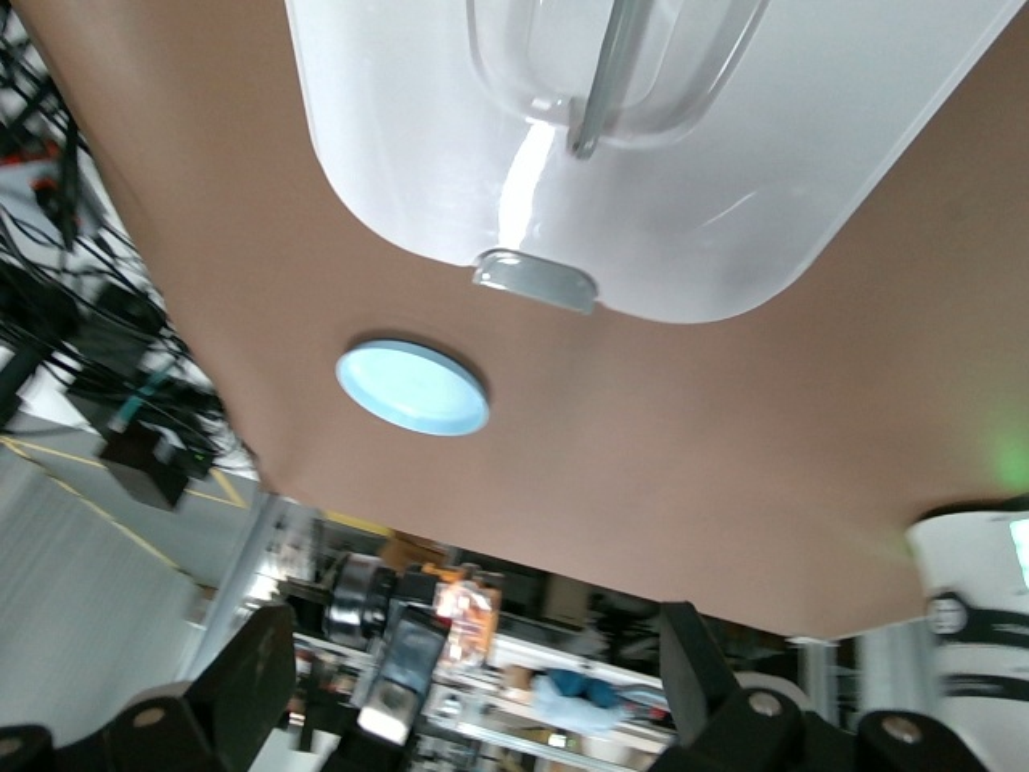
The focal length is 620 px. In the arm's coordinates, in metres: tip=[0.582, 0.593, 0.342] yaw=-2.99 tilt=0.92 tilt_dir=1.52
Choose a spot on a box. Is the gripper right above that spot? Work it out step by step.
Box: at (642, 193)
Going straight down, the gripper lands at: (603, 166)
Error right in the picture ≈ 0.018 m
Error up in the picture ≈ -0.011 m
Picture right, in the arm's axes = (cos(yaw), sin(yaw)) = (cos(-2.99), sin(-2.99)) = (-0.989, -0.151)
Picture up, in the arm's axes = (-sin(yaw), cos(yaw)) = (0.151, -0.989)
Move = error right × picture right + error up × picture up = 0.018 × (-0.989, -0.151) + (-0.011) × (0.151, -0.989) = (-0.019, 0.008) m
Goal = tip + move = (0.582, 0.593) + (-0.019, 0.008) = (0.563, 0.601) m
Length of the move = √((-0.019)² + 0.008²) = 0.021 m
Lined up (within 0.02 m)? 0.021 ≥ 0.02, so no
